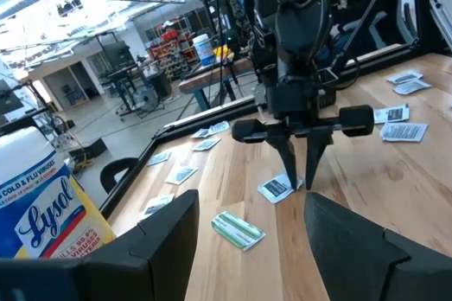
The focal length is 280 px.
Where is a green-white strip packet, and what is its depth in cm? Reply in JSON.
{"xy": [240, 233], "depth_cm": 36.0}
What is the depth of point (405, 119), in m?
0.464
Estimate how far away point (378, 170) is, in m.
0.373
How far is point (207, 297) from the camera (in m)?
0.291
